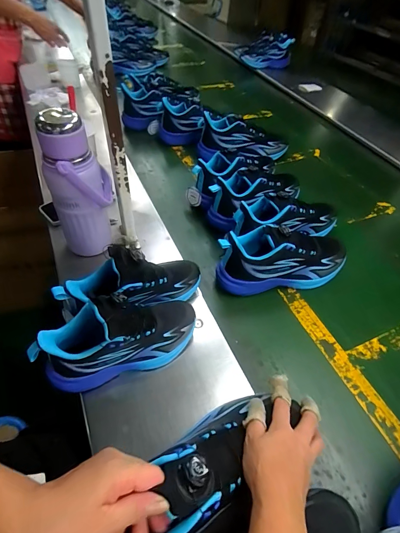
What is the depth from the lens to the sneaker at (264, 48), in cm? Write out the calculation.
Edges: (234, 51), (290, 51)
Real span across the line of sight ≈ 27.5 cm
Span in the image = 290 − 234 = 56 px
Focal length ≈ 300 px
Distance from the camera = focal length × real span ÷ span in the image = 300 × 27.5 ÷ 56 = 147.3 cm
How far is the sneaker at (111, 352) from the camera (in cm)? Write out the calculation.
Edges: (30, 361), (193, 308)
Real span across the line of sight ≈ 24.4 cm
Span in the image = √((193 − 30)² + (361 − 308)²) = 171 px
Distance from the camera = focal length × real span ÷ span in the image = 300 × 24.4 ÷ 171 = 42.8 cm
